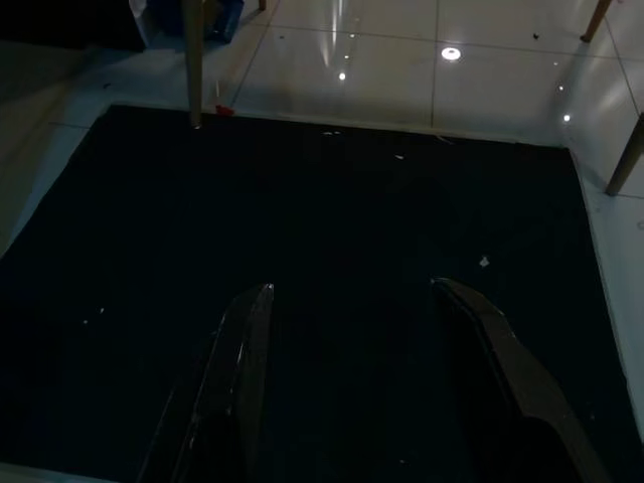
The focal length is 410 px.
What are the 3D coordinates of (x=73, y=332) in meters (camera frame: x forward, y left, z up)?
(0.826, 0.502, -0.195)

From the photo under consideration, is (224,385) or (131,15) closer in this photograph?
(224,385)

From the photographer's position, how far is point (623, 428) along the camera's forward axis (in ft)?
2.358

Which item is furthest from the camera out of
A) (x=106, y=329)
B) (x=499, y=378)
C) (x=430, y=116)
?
(x=430, y=116)

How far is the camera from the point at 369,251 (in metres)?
0.906

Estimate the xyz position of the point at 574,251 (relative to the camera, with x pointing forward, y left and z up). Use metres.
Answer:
(0.906, -0.559, -0.033)

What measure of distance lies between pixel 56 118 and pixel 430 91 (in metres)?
1.080

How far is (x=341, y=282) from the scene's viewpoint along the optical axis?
0.867 m

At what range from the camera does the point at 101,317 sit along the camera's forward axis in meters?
0.840

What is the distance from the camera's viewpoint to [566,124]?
1113 mm

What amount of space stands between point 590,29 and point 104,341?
63.35 inches

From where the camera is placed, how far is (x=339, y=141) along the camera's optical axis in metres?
1.088

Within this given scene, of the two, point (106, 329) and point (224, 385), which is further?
point (106, 329)

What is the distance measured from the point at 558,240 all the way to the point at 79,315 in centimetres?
104.7

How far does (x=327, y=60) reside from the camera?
1.288m

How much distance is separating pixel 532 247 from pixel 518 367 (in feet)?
3.104

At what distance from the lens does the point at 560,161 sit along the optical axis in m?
1.042

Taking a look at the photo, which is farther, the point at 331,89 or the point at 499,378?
the point at 331,89

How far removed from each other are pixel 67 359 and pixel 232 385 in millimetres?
896

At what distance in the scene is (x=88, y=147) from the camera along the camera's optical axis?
1.095 meters

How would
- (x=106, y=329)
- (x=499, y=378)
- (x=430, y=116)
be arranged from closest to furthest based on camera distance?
(x=499, y=378)
(x=106, y=329)
(x=430, y=116)

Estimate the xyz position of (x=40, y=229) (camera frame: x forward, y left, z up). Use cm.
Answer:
(95.4, 65.7, 1.5)

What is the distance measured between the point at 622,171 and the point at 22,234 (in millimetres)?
1390
